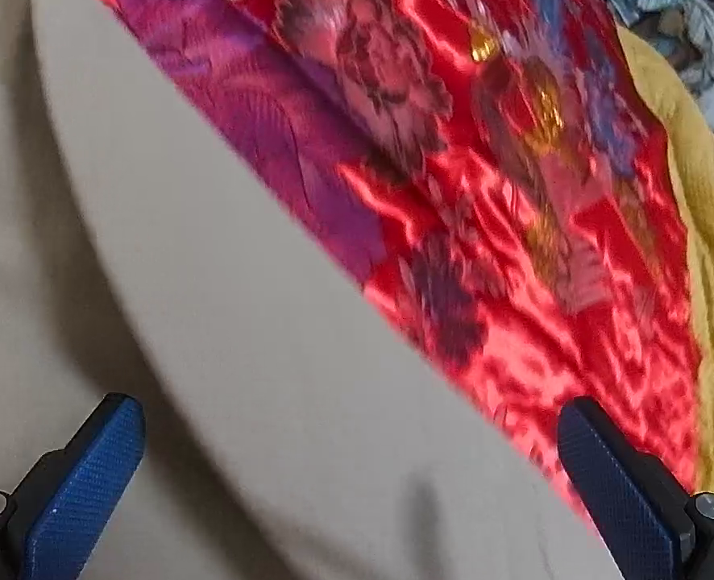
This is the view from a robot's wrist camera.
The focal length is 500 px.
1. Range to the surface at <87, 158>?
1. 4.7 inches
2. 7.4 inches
1
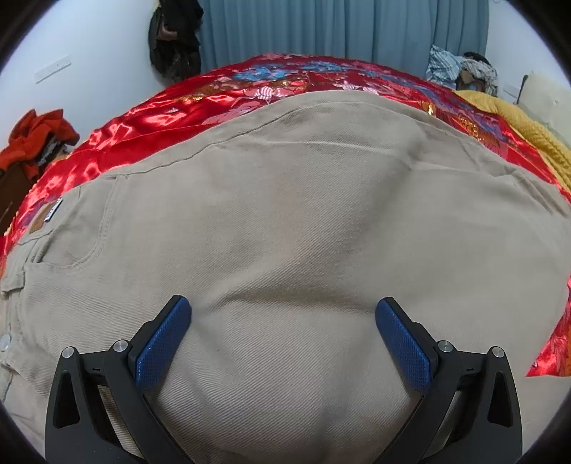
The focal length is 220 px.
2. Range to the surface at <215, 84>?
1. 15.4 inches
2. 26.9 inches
1
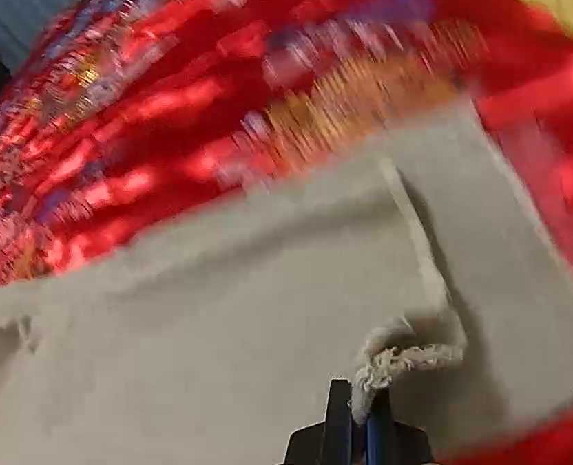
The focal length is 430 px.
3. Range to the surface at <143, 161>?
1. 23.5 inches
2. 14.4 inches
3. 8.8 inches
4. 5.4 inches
2
